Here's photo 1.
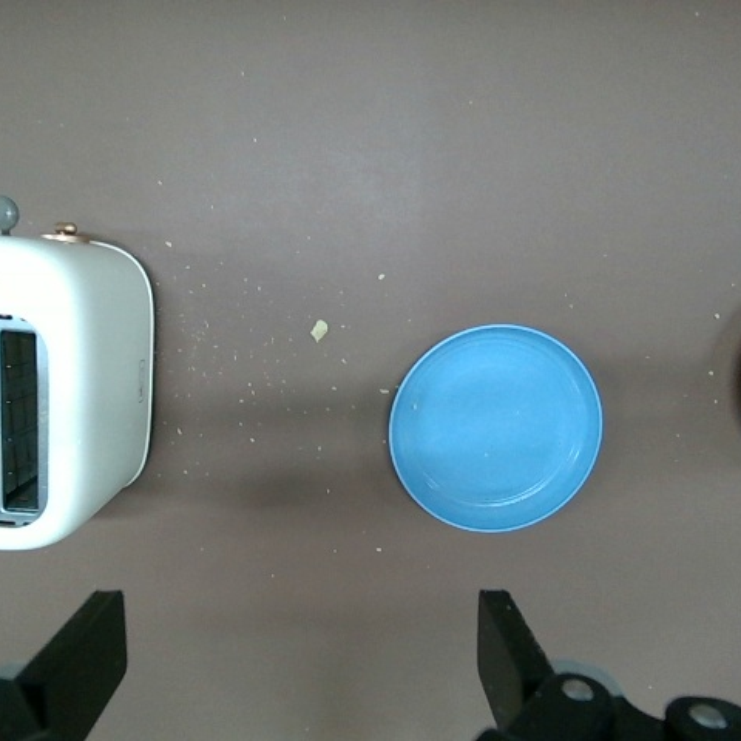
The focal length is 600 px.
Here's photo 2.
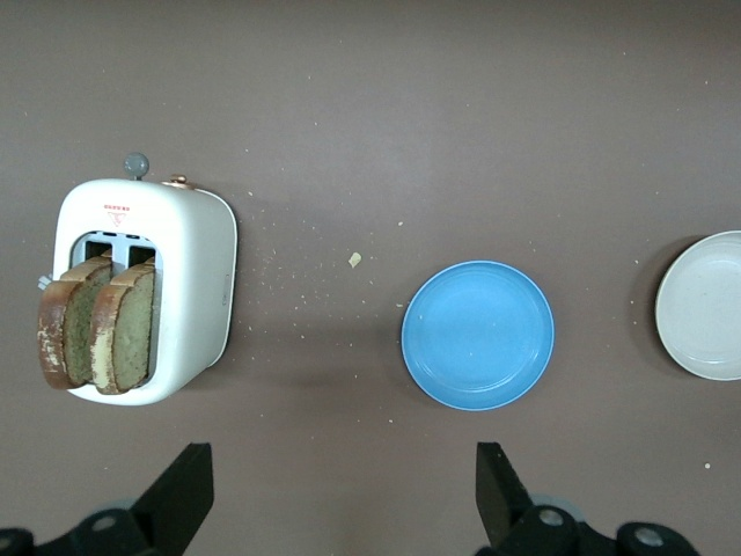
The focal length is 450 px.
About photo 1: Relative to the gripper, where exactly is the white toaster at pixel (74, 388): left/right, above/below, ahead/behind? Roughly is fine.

I'd say 17 cm left, 3 cm up and 25 cm forward.

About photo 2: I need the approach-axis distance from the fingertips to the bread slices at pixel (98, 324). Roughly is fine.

Around 19 cm to go.

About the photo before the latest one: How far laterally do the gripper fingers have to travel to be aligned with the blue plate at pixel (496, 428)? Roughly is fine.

16 cm right to line up with the blue plate at pixel (496, 428).

